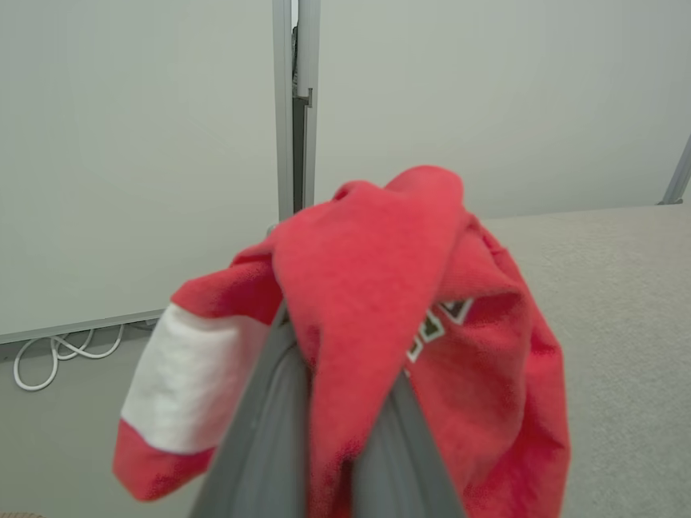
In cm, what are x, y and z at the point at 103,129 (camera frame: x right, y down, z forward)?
(-38.6, -20.7, 59.7)

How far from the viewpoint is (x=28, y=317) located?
700 mm

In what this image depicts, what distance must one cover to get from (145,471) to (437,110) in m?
0.808

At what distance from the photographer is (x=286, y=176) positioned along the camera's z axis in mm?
746

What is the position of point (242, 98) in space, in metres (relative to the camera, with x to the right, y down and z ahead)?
(-0.176, -0.273, 0.650)

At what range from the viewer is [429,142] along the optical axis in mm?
814

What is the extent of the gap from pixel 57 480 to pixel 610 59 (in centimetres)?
132.7

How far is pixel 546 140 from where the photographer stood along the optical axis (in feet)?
3.016

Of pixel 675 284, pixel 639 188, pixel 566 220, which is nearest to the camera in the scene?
pixel 675 284

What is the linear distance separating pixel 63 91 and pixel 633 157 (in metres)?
1.306

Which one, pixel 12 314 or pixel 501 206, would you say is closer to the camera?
pixel 12 314

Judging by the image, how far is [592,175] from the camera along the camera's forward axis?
103.3 centimetres

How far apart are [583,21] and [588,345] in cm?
79.4

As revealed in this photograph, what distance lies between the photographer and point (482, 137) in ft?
2.804

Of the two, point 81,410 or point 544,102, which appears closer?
point 81,410

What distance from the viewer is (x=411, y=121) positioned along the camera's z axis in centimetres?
77.5

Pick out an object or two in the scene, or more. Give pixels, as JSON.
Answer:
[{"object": "cloth", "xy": [374, 280]}]

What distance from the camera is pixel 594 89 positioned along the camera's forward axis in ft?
2.928
